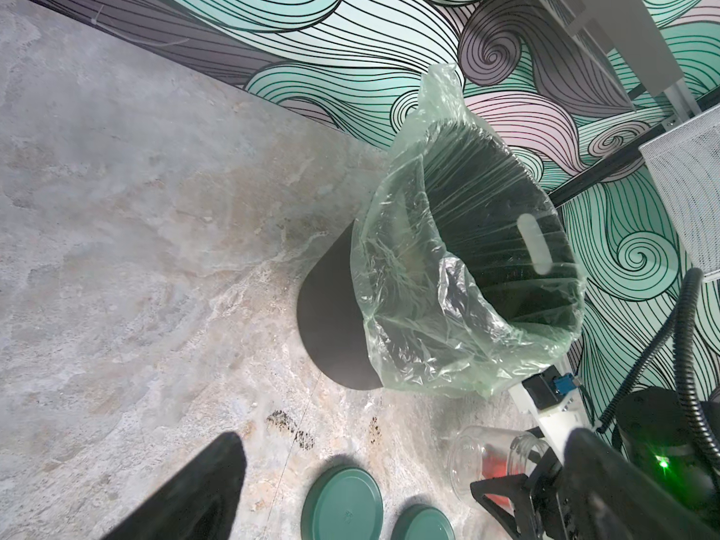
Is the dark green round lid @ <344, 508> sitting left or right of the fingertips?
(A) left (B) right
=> A
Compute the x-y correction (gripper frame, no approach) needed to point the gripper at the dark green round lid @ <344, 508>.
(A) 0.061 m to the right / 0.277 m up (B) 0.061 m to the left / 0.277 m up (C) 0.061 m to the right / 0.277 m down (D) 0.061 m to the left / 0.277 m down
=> D
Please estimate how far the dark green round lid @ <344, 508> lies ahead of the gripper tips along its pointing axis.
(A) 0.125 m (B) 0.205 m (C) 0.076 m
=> A
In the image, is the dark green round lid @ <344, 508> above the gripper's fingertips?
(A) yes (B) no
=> B
